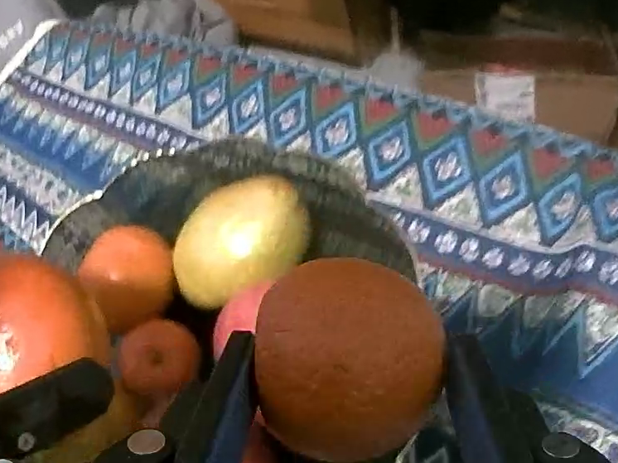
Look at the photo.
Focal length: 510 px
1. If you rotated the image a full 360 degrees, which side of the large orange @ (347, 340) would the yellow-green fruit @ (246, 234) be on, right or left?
left
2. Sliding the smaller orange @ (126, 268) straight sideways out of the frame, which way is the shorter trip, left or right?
left
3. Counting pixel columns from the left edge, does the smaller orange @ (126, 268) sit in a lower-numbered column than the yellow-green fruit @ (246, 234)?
yes
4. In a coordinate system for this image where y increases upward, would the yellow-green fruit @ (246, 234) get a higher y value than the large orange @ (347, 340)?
yes
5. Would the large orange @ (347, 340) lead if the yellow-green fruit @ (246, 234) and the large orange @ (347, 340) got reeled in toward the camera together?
yes
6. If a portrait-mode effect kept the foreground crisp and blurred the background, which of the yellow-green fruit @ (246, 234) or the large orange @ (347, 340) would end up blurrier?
the yellow-green fruit
